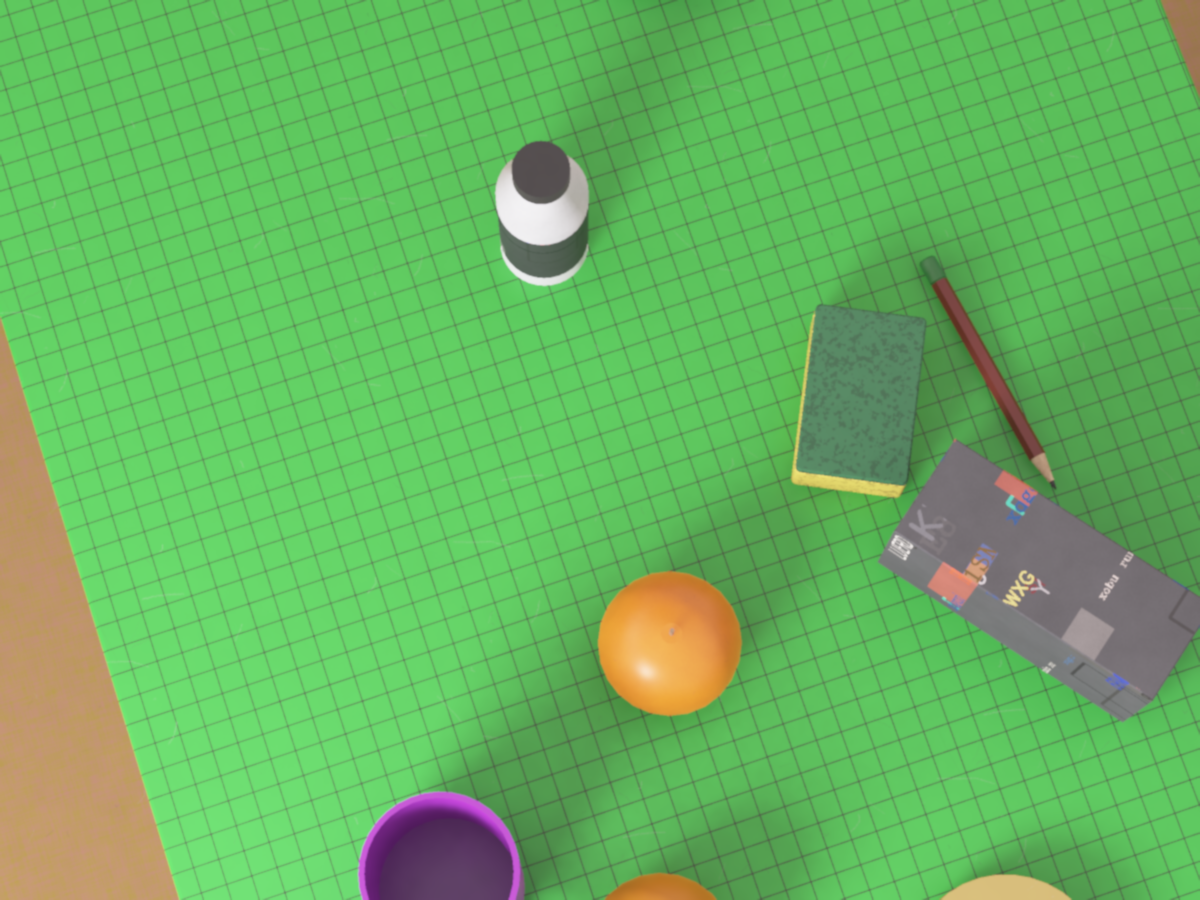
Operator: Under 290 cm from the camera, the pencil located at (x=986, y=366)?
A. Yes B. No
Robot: A.
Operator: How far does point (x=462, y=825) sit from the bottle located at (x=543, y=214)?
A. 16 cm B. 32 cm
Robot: B.
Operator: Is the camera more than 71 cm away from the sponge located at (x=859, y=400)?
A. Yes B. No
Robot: A.
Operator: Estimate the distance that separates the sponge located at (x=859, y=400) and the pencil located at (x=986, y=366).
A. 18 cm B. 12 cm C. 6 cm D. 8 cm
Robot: D.
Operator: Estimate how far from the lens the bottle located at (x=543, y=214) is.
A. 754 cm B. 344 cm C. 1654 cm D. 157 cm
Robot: D.
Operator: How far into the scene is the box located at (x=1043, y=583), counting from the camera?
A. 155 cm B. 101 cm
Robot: A.
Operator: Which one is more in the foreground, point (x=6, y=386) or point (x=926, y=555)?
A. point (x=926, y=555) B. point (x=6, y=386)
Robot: A.
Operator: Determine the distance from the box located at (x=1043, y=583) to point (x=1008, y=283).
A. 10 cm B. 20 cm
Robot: B.
